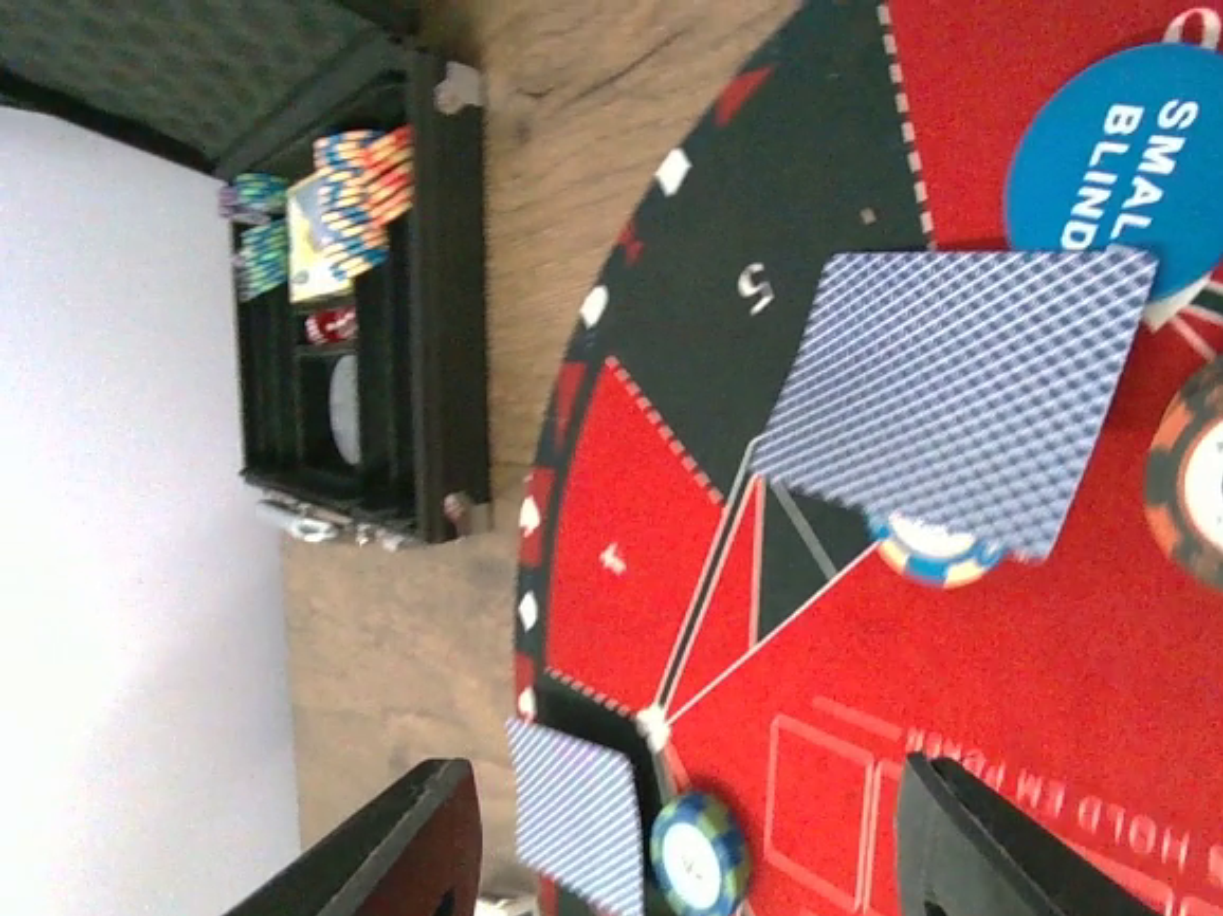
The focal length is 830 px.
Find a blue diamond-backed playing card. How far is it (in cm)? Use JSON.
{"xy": [946, 392], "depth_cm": 18.9}
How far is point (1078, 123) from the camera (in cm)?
16.5
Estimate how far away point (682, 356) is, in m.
0.27
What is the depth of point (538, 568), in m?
0.34
